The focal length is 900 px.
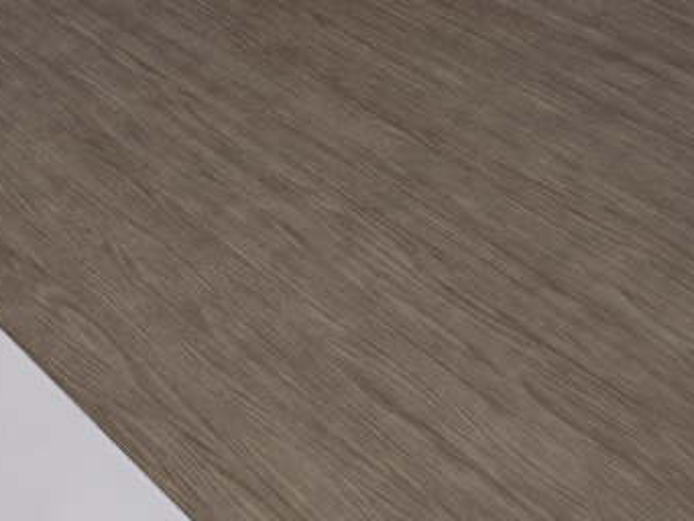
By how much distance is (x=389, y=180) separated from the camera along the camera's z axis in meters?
1.75

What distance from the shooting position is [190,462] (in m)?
1.33

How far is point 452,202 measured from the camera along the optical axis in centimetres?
171.0

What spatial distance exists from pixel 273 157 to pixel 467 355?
0.58 m

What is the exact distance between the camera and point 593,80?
1.96 m

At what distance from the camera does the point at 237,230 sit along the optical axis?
5.397ft

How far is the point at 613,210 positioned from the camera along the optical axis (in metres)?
1.71

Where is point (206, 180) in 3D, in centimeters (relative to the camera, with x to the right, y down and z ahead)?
(-27.3, -15.6, 173.0)

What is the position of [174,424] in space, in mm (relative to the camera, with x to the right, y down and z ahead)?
(-270, 256, 1375)

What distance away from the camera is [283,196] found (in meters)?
1.71

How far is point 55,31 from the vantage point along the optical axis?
2.03 metres

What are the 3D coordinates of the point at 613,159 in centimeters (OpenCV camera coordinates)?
(51.8, -19.6, 180.0)

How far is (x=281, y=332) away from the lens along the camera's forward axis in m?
1.50
